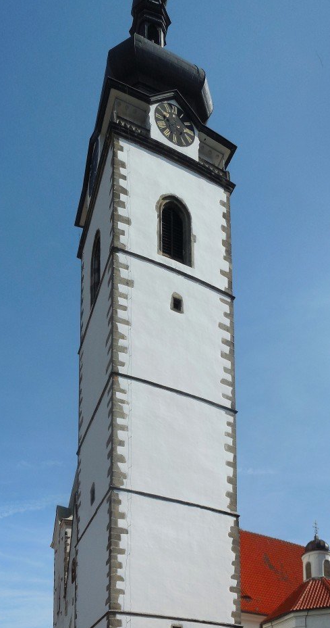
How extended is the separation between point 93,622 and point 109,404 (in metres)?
6.72

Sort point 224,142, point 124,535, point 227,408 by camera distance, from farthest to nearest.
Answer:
point 224,142 > point 227,408 > point 124,535

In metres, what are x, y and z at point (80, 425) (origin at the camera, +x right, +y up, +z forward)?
(-3.22, -4.25, 31.88)

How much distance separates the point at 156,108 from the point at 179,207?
409cm

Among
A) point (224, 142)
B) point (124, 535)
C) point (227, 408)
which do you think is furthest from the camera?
point (224, 142)

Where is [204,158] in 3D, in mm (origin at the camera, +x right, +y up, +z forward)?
(1587, 6172, 34127)

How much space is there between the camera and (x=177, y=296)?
2918 cm

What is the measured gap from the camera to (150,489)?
25.2m

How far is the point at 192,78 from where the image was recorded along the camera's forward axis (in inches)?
1383

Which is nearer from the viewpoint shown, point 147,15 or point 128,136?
point 128,136

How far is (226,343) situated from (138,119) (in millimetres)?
9123

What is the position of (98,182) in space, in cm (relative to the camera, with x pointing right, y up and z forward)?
(-255, 506, 3289)

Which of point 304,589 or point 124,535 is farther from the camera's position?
point 304,589

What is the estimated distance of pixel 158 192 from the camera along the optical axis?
3059 centimetres

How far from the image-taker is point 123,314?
27411 mm

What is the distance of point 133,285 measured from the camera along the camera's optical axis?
28157 mm

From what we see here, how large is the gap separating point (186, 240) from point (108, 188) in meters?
3.37

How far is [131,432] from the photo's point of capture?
84.1 feet

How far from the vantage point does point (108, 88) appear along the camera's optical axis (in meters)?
32.2

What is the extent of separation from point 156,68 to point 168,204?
6.63m

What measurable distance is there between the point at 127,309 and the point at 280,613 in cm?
1427

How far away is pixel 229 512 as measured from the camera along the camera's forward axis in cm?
2694
